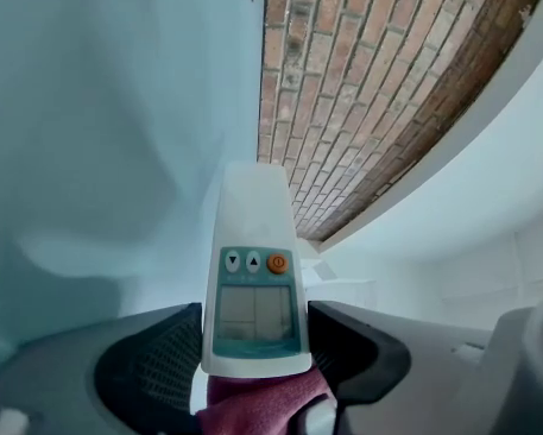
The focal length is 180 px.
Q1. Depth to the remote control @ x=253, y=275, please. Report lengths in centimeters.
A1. 9.4 cm.

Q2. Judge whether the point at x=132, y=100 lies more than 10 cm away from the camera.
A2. No.

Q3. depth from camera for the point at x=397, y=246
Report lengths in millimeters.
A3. 1236 mm.

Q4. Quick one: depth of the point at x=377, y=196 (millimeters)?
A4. 921 mm.

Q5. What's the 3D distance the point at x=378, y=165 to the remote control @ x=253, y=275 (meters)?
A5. 0.817 m.

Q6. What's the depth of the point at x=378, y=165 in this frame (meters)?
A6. 0.710 m.

